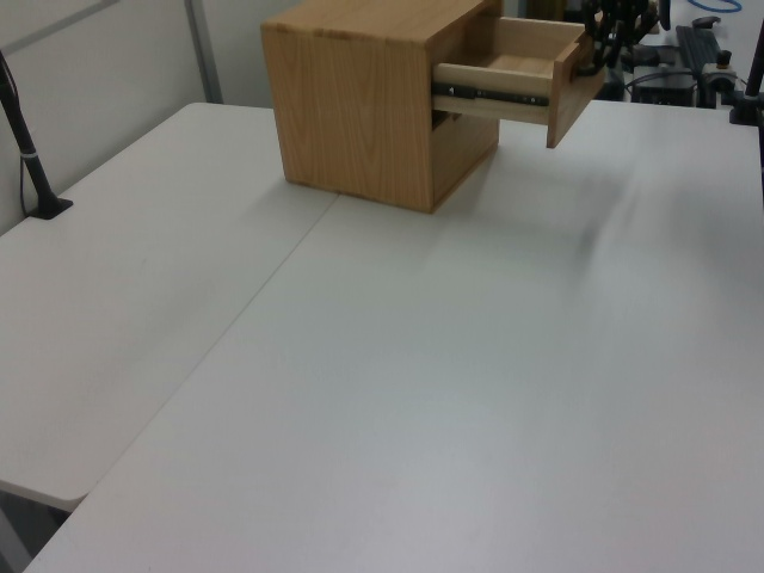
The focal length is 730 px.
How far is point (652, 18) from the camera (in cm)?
122.1
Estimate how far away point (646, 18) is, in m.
1.226
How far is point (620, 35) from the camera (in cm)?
124.9
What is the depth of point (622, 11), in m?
1.212
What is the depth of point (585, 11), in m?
1.219
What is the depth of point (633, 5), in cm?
120.1
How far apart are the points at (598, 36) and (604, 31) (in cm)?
1.2
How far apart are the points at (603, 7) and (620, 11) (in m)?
0.028
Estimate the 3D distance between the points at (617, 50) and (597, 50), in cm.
3.4
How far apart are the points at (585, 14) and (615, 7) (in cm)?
4.9
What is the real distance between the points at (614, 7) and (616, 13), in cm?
1.1
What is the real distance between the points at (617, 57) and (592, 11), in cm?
9.6
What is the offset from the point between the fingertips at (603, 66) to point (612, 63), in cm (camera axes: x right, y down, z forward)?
1.3, -0.1, -1.1
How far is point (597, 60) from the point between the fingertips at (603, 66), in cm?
2.0
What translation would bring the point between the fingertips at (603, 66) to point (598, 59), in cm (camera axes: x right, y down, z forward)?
-1.3, -0.7, -1.6
